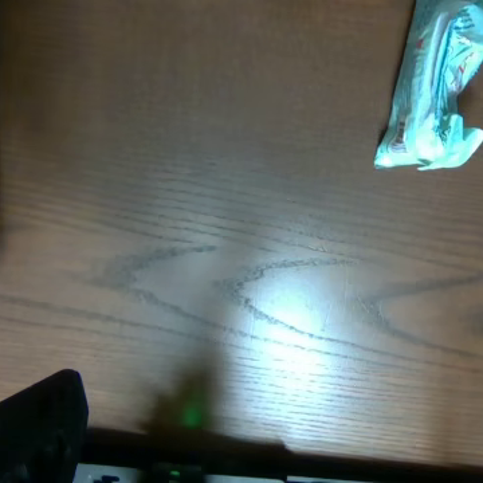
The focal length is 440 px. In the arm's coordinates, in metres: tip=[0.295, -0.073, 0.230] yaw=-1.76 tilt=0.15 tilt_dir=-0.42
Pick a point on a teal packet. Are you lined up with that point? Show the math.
Teal packet: at (458, 34)
Where the gripper would land: (279, 188)
Offset right in the image ≈ 0.102 m
Offset up in the image ≈ 0.101 m
Image right, in the arm's axes = (cos(yaw), sin(yaw)) = (cos(-1.76), sin(-1.76)) = (-0.188, -0.982)
Image up, in the arm's axes = (-sin(yaw), cos(yaw)) = (0.982, -0.188)
Move = offset right × image right + offset up × image up = 0.102 × (-0.188, -0.982) + 0.101 × (0.982, -0.188) = (0.080, -0.119) m
New position = tip + move = (0.295, -0.073) + (0.080, -0.119) = (0.375, -0.192) m
Length of the move = √(0.080² + (-0.119)²) = 0.143 m
Lined up (within 0.02 m)? 0.143 ≥ 0.02, so no
